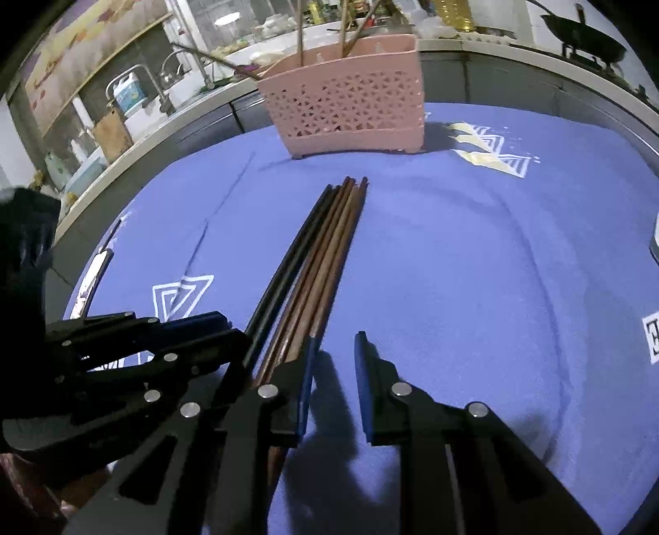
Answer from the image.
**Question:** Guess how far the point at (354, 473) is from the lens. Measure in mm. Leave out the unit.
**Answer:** 92

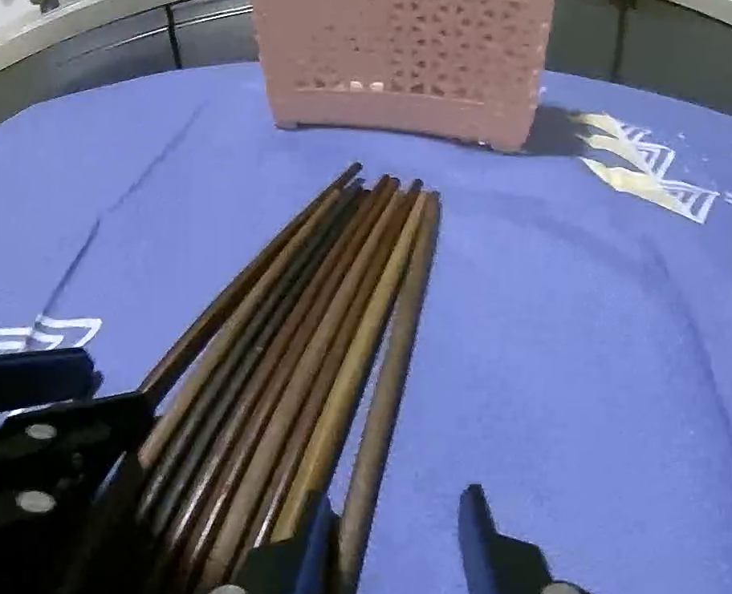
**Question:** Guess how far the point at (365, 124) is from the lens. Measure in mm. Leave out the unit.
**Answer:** 273

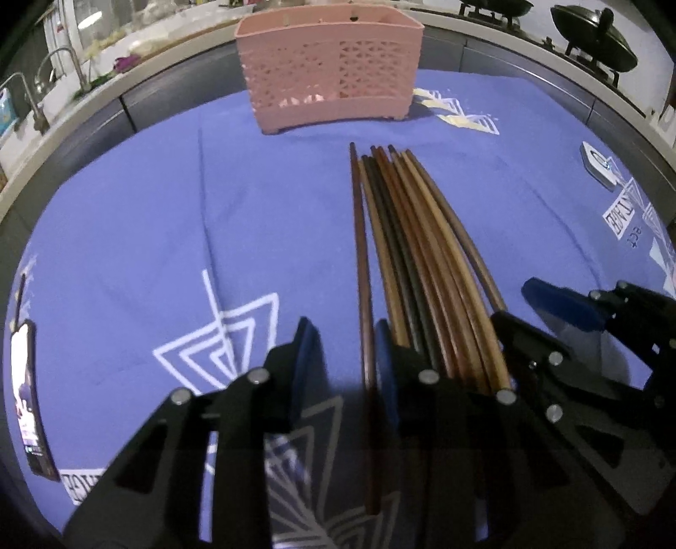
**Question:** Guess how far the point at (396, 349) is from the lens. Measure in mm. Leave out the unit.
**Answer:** 96

